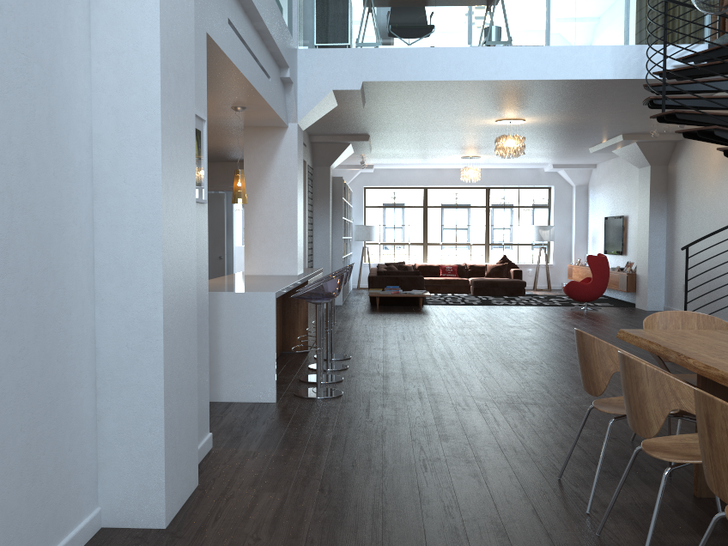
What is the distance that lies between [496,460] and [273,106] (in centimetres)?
423

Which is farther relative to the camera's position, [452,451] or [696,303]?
[696,303]

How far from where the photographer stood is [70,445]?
3031mm

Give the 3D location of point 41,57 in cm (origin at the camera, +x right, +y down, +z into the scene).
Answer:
(-118, -79, 276)

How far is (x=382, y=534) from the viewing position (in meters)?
3.30

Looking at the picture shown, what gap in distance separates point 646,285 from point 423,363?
7.31 m

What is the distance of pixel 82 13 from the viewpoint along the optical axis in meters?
3.14

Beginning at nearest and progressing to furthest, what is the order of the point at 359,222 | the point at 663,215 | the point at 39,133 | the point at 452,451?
the point at 39,133 → the point at 452,451 → the point at 663,215 → the point at 359,222

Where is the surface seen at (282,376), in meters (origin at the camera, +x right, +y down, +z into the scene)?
(-0.75, 0.96, 7.00)

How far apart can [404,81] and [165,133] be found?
5.47 metres

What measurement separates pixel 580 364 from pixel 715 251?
8.76 m

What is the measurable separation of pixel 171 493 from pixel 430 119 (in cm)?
854

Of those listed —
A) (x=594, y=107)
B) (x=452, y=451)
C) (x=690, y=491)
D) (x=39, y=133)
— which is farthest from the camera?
(x=594, y=107)

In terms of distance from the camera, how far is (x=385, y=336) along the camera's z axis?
9.91 metres

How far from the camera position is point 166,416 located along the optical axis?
3.33 metres

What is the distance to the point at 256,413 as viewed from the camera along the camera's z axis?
218 inches

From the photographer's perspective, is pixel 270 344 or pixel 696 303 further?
pixel 696 303

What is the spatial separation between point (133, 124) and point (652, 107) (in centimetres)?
579

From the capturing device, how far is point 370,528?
3.36 m

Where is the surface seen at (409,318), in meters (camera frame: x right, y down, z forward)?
(0.73, 0.72, 12.14)

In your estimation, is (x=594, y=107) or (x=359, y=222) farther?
(x=359, y=222)

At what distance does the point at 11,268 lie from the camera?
254 cm

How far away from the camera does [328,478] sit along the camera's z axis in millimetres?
4049
